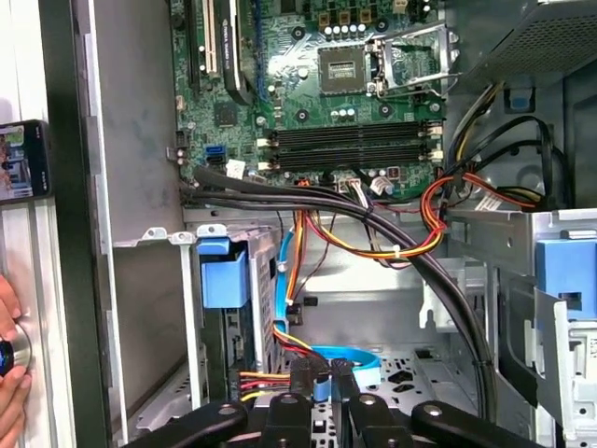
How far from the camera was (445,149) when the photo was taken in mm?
334

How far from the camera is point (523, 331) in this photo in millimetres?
207

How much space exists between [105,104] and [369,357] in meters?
0.239

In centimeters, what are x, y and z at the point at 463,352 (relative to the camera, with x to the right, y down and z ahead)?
(13.8, 10.4, 30.8)

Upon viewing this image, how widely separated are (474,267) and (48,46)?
0.337 metres

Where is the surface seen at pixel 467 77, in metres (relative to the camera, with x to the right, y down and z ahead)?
(0.135, -0.120, 0.291)

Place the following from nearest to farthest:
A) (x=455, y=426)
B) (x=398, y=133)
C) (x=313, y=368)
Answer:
(x=455, y=426) → (x=313, y=368) → (x=398, y=133)

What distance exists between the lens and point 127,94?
0.274 m

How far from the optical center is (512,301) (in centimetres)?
22.0

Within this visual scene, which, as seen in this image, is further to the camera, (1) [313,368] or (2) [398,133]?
(2) [398,133]

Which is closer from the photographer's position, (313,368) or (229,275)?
(313,368)

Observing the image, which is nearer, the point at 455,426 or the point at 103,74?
the point at 455,426

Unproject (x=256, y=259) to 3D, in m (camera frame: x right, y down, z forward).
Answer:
(-0.025, 0.019, 0.220)

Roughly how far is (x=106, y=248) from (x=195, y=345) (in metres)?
0.075

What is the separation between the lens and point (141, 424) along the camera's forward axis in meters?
0.222

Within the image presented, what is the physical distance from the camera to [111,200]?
25.1cm

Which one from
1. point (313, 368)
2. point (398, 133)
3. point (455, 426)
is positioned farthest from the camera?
point (398, 133)

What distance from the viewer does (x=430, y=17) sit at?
1.050ft

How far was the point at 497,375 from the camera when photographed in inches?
9.13

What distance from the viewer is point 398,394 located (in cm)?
28.2

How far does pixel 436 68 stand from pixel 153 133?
251 mm

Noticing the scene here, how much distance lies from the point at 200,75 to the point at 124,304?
0.219 metres

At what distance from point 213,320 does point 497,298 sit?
0.595 feet
